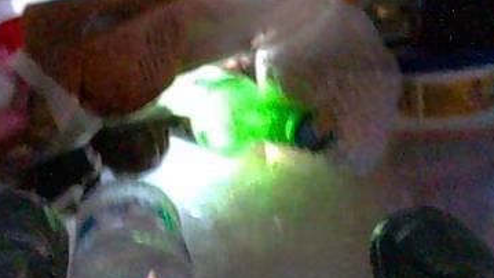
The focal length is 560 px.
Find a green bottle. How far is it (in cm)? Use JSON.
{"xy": [234, 114], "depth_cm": 43.6}
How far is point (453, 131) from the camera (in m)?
0.419
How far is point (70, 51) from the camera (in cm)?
35.2
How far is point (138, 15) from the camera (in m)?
0.357
